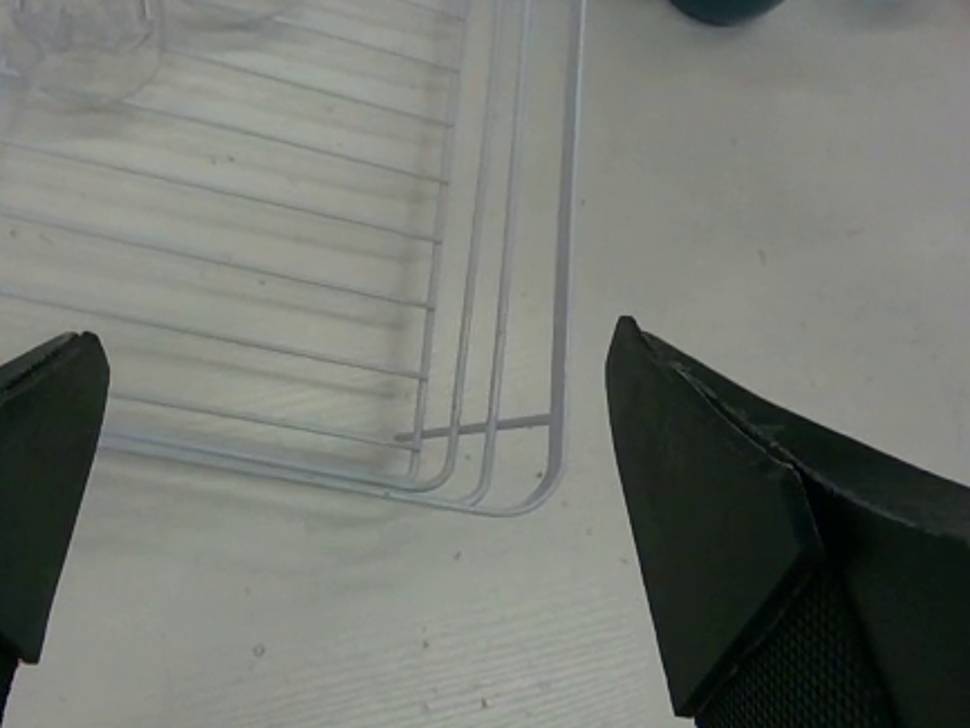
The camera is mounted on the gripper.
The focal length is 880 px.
Question: Side offset from my fingertips to the rack near <308, 240>? Answer in cm.
Answer: 2.9 cm to the left.

Question: how far do I still have to push forward to be even with the rack near <308, 240>
Answer in cm.
Answer: 17.8 cm.

